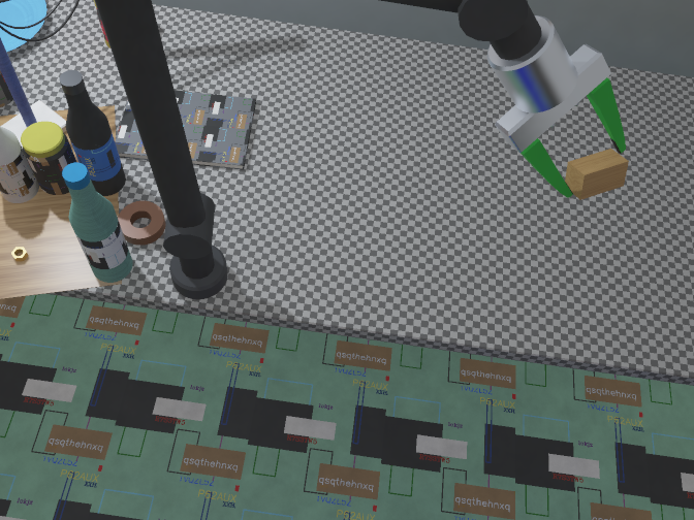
Q: How far away does point (508, 101) sit from the point where this was shot? Reply in plain English.
A: The depth is 1.332 m.
Q: Which has more distance from the camera: point (568, 97) or the bottle at (96, 227)? Reply in plain English.
A: I think the bottle at (96, 227).
Q: Pick the farther one: point (130, 311) or point (208, 235). Reply in plain English.
A: Point (130, 311) is the farther one.
Q: What distance separates point (200, 82) from the camera? Reply in plain English.
A: 1.305 m or so.
Q: Estimate the distance between the camera and point (23, 249). Reply in plain English.
A: About 1.096 m.
